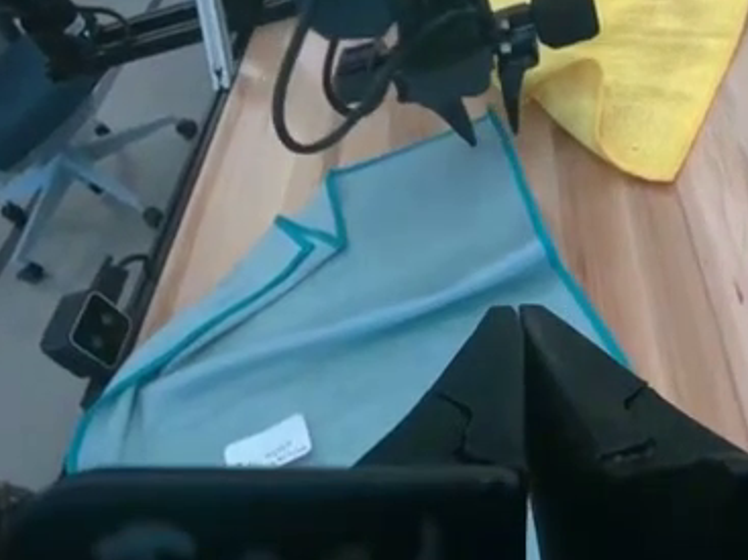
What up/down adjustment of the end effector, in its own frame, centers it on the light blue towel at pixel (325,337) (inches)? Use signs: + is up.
-6.6

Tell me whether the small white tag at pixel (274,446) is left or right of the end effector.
left

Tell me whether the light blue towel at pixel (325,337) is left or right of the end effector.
left

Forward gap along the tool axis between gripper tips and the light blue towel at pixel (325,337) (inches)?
11.1

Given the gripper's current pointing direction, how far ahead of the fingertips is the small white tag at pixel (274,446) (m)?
0.222

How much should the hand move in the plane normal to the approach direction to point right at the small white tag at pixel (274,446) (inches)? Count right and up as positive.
(-4.4, -8.2)

